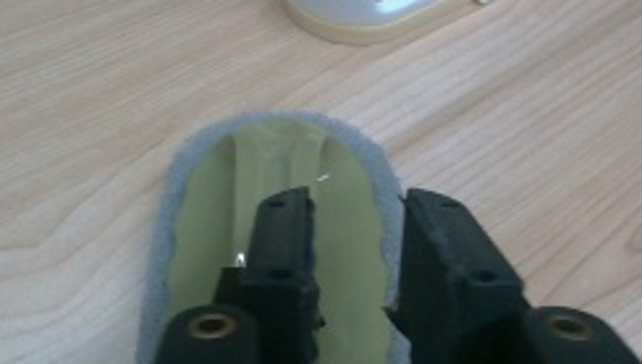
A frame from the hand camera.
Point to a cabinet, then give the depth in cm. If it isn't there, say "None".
None
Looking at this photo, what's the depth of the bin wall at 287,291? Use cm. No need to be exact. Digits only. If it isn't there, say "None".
None
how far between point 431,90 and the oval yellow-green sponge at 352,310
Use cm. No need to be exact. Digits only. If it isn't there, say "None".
12
